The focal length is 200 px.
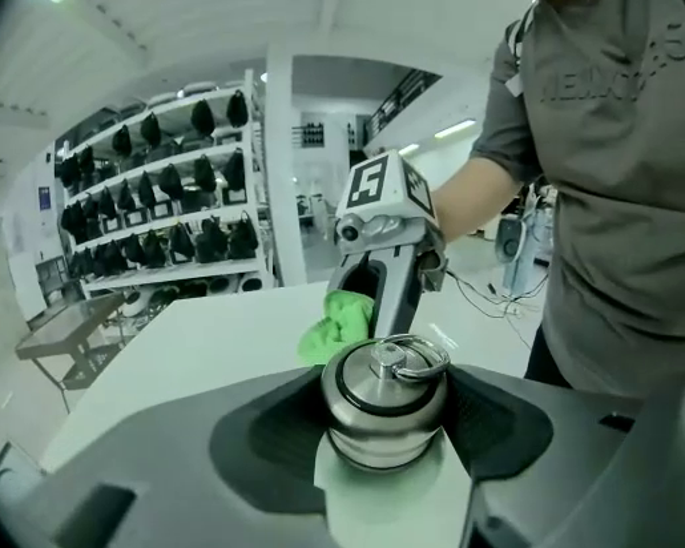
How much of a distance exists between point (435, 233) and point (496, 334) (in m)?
1.621

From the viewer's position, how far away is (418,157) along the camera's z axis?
4.920 metres

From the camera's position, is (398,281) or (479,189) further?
(479,189)

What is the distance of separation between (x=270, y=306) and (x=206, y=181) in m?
1.255

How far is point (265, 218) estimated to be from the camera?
6.100 ft

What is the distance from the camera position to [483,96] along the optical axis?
206.2cm

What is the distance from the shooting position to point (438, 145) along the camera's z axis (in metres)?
4.026

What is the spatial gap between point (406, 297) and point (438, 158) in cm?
538.9

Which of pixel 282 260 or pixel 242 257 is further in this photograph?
pixel 282 260

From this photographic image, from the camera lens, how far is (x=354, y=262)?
0.676 feet

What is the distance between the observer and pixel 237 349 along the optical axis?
0.338m

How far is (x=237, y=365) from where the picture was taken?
11.79 inches

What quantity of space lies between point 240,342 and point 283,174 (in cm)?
177.1

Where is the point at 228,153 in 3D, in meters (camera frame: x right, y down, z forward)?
(-0.810, -0.802, 1.197)

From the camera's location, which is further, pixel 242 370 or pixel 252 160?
pixel 252 160

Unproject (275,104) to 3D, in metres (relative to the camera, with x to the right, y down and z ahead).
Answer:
(-0.675, -1.537, 1.512)

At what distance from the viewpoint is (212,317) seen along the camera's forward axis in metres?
0.446
